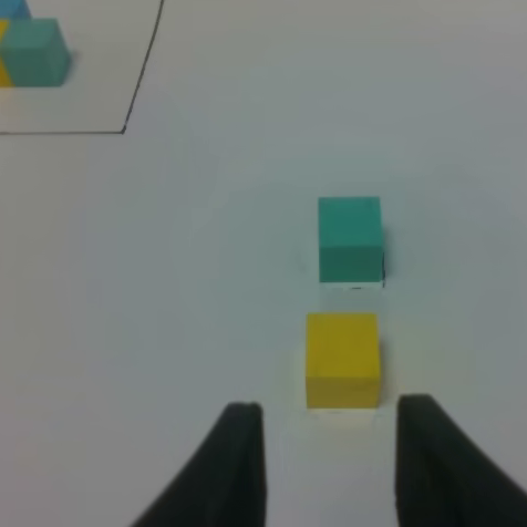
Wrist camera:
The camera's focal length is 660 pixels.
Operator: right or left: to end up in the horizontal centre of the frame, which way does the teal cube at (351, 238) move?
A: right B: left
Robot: B
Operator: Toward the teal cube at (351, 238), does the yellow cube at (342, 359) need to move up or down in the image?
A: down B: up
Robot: B
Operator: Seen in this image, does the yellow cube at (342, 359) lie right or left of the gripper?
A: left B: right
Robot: B
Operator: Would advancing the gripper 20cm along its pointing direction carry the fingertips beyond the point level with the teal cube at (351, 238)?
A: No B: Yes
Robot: A
